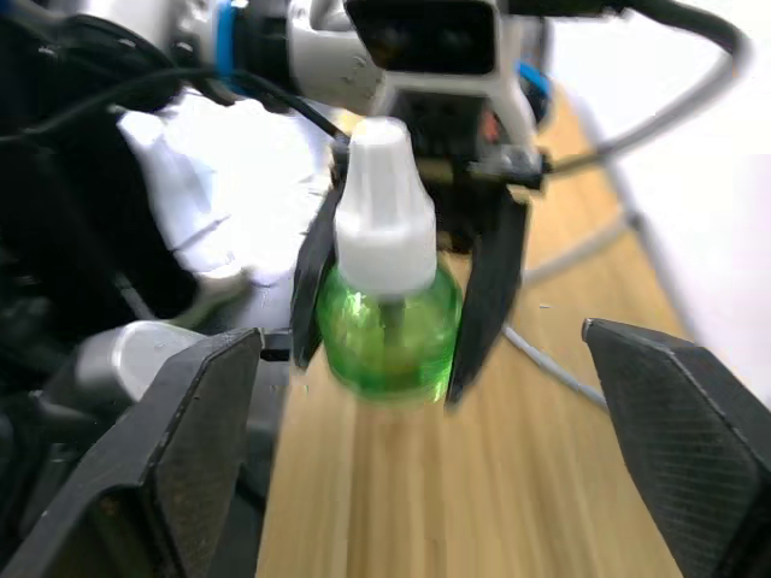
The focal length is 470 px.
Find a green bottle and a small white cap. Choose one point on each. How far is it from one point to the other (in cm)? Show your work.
Green bottle: at (389, 304), depth ≈ 12.8 cm
Small white cap: at (383, 219), depth ≈ 11.4 cm
Difference in the image plane ≈ 2.1 cm
Depth difference = 12.8 - 11.4 = 1.4 cm
Total distance = sqrt(difference in the image plane^2 + depth difference^2) = sqrt(2.1^2 + 1.4^2) = 2.5 cm
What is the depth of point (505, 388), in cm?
34.7
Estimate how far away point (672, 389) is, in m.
0.07
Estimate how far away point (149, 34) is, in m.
0.25
